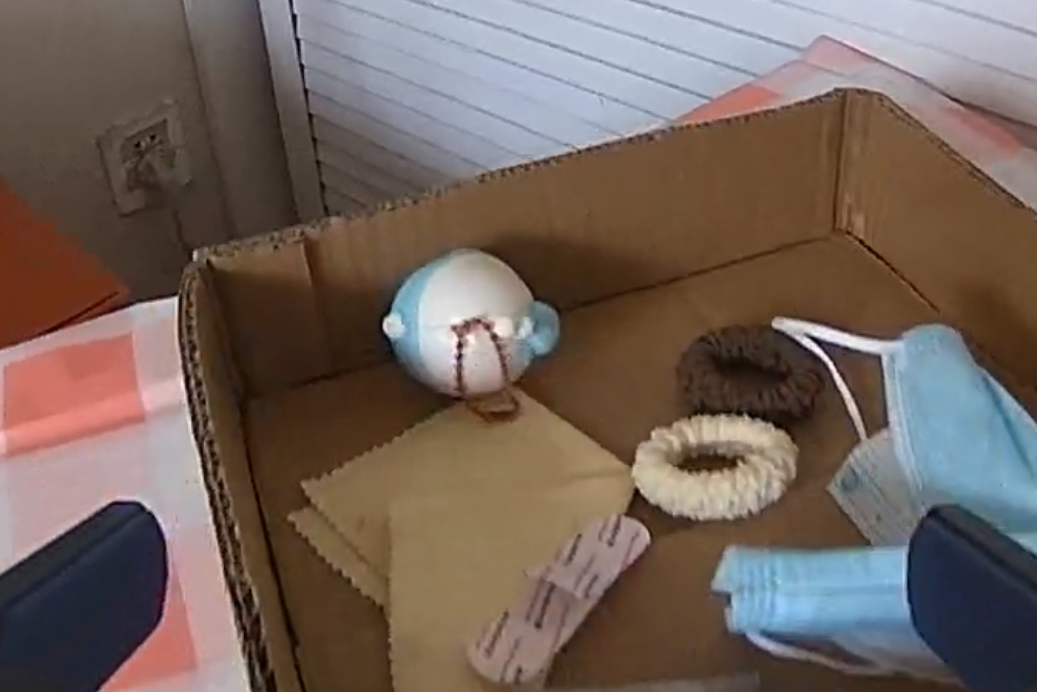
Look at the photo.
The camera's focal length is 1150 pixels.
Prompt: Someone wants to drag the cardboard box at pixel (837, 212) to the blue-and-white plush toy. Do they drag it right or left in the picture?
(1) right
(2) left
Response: 2

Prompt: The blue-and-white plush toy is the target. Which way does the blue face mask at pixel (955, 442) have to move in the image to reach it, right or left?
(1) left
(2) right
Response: 1

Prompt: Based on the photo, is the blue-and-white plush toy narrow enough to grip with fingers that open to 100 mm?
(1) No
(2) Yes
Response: 2

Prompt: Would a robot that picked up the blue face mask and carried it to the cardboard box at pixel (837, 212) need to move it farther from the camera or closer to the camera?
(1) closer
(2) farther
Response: 2

